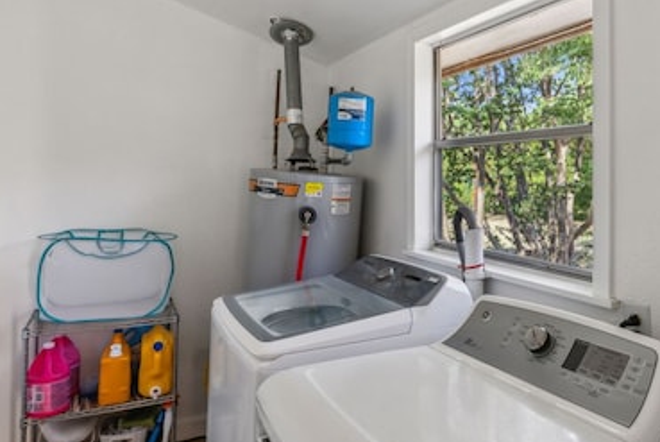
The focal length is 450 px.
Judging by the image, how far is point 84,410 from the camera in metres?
2.09

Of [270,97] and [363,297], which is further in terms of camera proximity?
[270,97]

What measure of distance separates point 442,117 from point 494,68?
1.07 ft

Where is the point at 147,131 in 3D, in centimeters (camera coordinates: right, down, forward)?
(-93, -48, 245)

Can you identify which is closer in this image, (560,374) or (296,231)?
(560,374)

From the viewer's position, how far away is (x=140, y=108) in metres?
2.43

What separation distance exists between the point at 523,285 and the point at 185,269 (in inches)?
70.1

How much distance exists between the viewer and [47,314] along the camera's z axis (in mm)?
2108

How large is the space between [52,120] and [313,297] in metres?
1.61

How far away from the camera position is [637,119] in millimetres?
1062

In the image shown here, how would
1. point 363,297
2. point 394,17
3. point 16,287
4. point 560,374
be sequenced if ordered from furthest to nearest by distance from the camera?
point 16,287, point 394,17, point 363,297, point 560,374

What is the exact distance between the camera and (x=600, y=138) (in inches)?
45.6

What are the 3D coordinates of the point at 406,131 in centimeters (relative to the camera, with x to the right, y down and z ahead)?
(37, -42, 201)

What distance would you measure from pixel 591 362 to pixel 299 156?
172 cm

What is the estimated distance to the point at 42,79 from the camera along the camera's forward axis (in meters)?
2.28

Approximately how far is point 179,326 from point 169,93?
4.03ft

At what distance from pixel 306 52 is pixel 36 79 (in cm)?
133

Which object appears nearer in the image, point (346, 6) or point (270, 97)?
point (346, 6)

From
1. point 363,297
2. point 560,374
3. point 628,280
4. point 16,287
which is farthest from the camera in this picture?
point 16,287

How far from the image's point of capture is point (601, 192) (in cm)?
116

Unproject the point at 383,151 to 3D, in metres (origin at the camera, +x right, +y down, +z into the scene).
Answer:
(0.29, -0.36, 2.23)

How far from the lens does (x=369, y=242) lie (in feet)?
7.81

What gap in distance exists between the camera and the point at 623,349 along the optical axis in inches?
34.0
